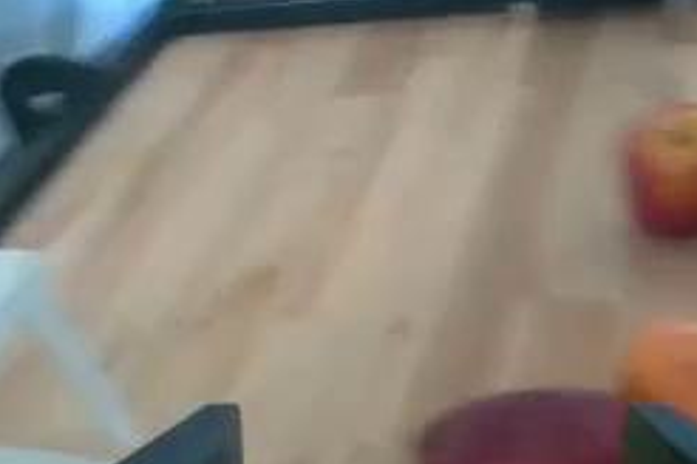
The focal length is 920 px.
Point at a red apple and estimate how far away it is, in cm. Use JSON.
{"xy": [687, 162], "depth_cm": 43.6}
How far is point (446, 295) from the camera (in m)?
0.480
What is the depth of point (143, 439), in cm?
45.2
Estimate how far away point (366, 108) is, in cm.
63.4
